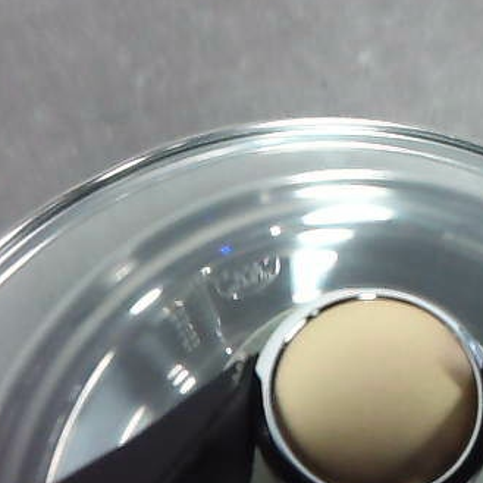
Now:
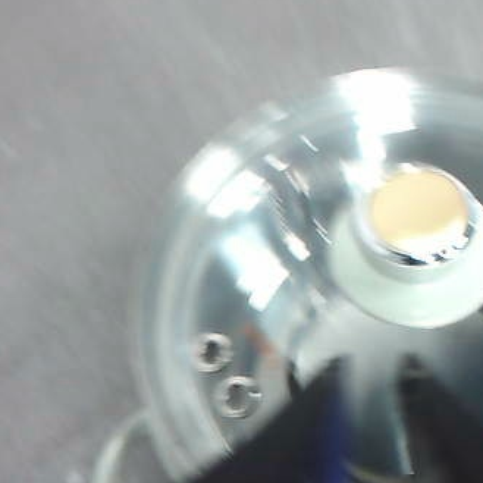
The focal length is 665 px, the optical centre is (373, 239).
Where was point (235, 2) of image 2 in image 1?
out of view
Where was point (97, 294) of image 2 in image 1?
out of view
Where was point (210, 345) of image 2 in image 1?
out of view
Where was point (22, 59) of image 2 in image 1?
out of view
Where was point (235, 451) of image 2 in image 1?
on the gripper
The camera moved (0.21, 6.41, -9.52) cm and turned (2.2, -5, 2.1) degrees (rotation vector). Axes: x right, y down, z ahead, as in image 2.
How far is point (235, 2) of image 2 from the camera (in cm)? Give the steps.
Match in image 1: out of view, so can't triangulate
Depth ~ 62.4 cm
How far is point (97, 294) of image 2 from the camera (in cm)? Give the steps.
Match in image 1: out of view, so can't triangulate
Depth ~ 46.2 cm
